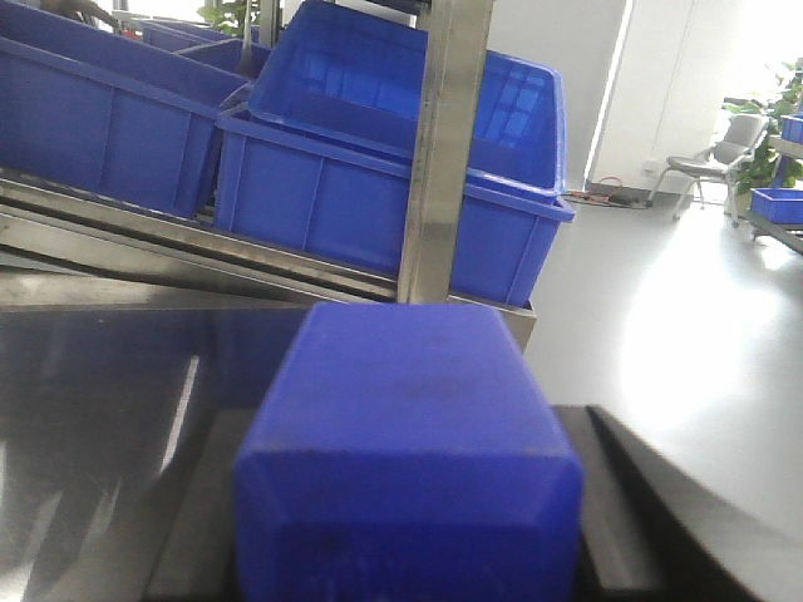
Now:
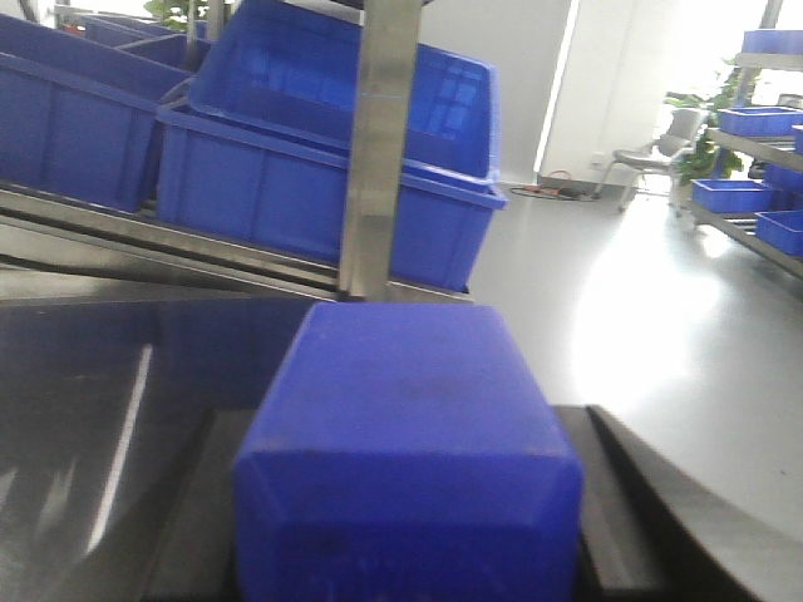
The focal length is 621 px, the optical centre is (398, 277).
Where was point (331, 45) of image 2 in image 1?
[390, 50]
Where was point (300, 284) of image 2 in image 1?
[358, 296]
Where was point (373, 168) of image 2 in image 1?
[436, 178]
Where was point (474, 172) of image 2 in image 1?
[539, 182]
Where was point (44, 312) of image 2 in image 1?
[103, 321]
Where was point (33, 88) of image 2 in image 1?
[95, 93]
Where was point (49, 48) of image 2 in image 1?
[109, 52]
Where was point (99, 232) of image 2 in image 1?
[157, 239]
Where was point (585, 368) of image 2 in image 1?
[638, 383]
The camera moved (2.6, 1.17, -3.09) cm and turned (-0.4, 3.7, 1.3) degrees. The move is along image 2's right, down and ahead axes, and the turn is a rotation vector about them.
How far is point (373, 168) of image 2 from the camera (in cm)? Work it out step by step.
Match in image 1: (436, 178)
Lens distortion: small
With the camera's turn undone = (436, 178) rotated by (0.4, -3.7, -1.3) degrees = (394, 173)
Disparity in x = 394 − 373 = 21 px
Pixels from centre = 394 − 398 = -4 px
Depth = (focal length × move right − pixels from centre × move ahead) / disparity = (621 × 2.6 − (-4) × (-3.09)) / 21 = (1614.6 − 12.36) / 21 = 1602.24 / 21 = 76.3 cm
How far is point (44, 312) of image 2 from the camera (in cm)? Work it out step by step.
Match in image 1: (103, 321)
Lens distortion: small
With the camera's turn undone = (103, 321) rotated by (0.4, -3.7, -1.3) degrees = (53, 325)
Disparity in y = 325 − 312 = 13 px
Pixels from centre = 325 − 277 = 48 px
Depth = (focal length × move down − pixels from centre × move ahead) / disparity = (621 × 1.17 − 48 × (-3.09)) / 13 = (726.57 − (-148.32)) / 13 = 874.89 / 13 = 67.3 cm
